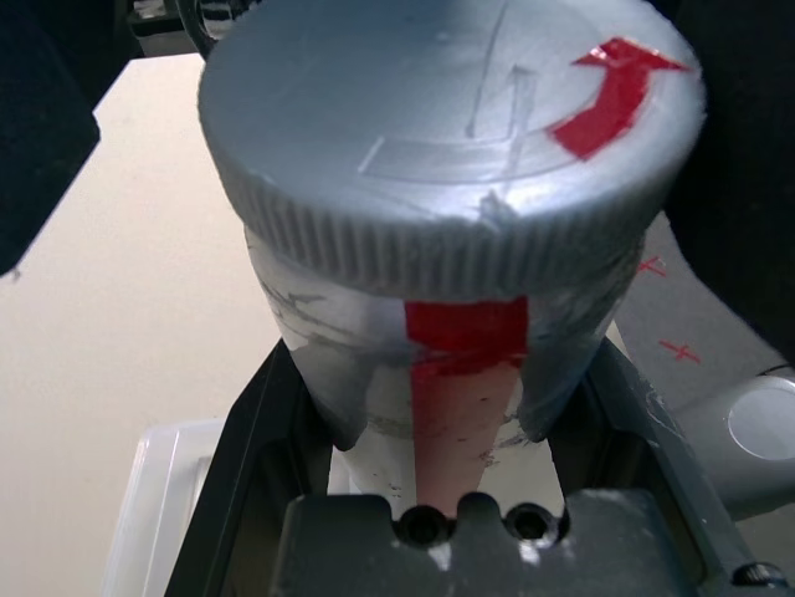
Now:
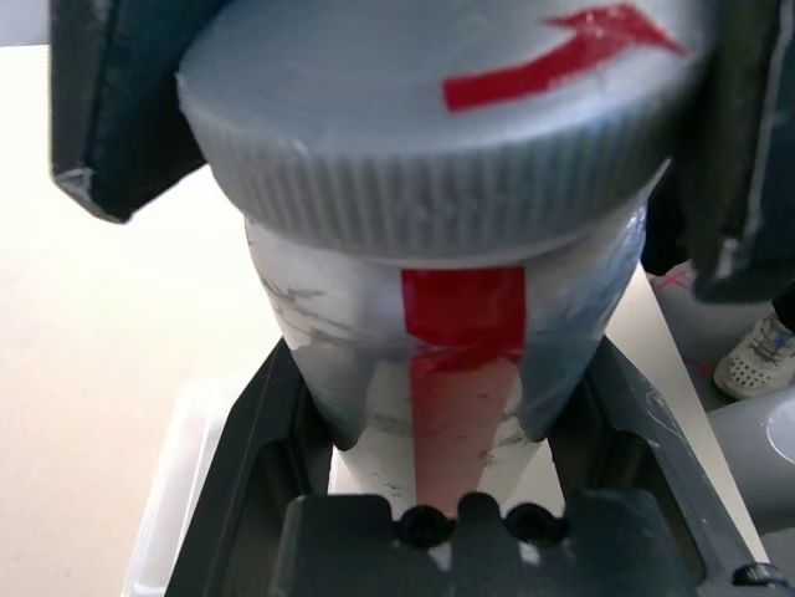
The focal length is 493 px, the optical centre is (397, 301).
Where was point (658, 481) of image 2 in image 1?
on the gripper
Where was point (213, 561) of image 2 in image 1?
on the gripper
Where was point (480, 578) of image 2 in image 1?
on the gripper
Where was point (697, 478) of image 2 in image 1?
on the gripper
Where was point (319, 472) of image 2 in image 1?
on the gripper
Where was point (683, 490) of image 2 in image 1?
on the gripper
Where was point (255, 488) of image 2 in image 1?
on the gripper
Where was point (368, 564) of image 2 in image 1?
on the gripper
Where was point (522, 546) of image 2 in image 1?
on the gripper
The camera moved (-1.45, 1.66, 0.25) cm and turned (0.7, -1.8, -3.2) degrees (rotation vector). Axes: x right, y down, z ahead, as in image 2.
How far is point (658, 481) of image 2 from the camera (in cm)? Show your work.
Same point in image 1: it moves with the camera, so can't triangulate
Estimated depth: about 7.2 cm
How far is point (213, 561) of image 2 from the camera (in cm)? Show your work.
Same point in image 1: it moves with the camera, so can't triangulate
Estimated depth: about 6.5 cm
